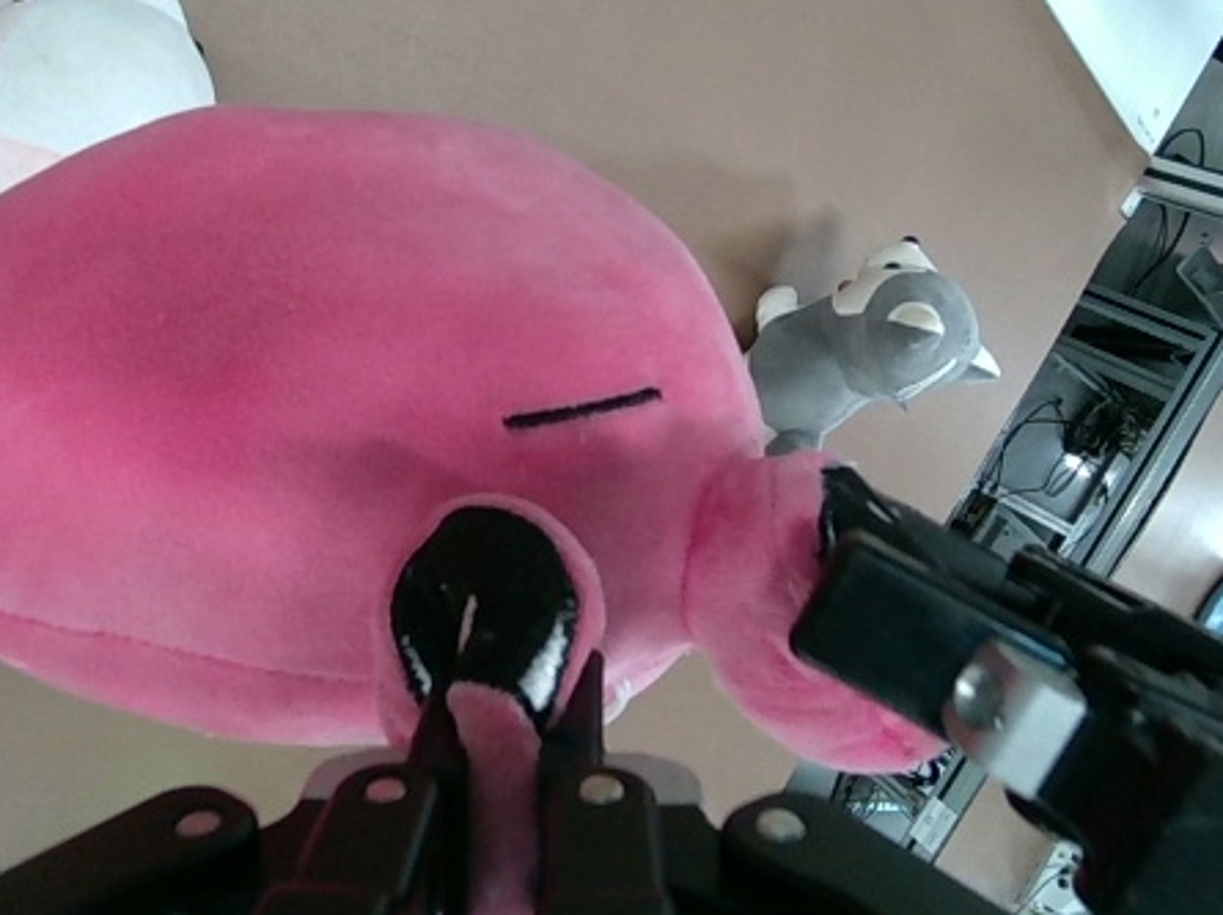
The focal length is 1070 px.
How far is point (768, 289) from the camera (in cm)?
88.3
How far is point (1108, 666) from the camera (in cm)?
19.5
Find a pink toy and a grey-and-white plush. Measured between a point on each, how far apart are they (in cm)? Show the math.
Pink toy: at (212, 405), depth ~ 17.4 cm
Grey-and-white plush: at (897, 331), depth ~ 78.3 cm
Gap in the image plane ~ 29.1 cm
Depth gap = 78.3 - 17.4 = 60.9 cm
Total distance = sqrt(gap in the image plane**2 + depth gap**2) = sqrt(29.1**2 + 60.9**2) = 67.5 cm
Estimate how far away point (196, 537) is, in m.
0.17
